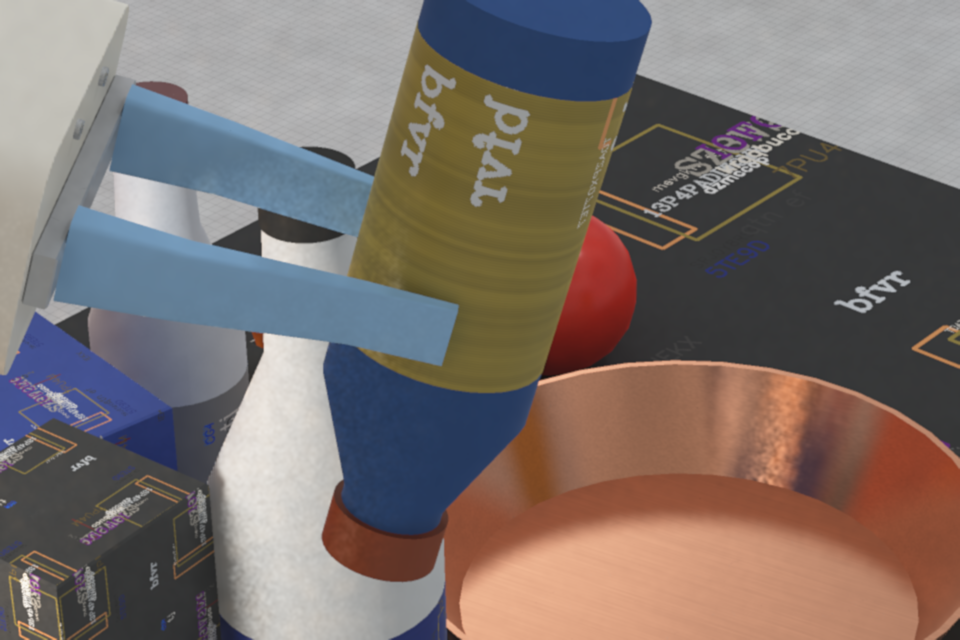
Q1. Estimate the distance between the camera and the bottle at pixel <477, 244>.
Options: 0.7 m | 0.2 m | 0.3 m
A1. 0.7 m

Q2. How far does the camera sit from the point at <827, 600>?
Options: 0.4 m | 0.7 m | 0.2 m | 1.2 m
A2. 1.2 m

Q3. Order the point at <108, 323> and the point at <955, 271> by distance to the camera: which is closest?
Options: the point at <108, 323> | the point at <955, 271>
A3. the point at <108, 323>

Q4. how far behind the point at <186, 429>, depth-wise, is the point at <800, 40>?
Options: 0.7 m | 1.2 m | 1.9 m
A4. 1.9 m

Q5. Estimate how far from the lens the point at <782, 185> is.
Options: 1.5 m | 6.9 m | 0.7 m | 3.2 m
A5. 1.5 m

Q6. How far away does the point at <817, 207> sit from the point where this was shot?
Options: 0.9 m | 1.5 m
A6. 1.5 m

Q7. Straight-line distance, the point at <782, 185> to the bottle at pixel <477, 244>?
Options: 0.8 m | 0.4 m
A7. 0.8 m

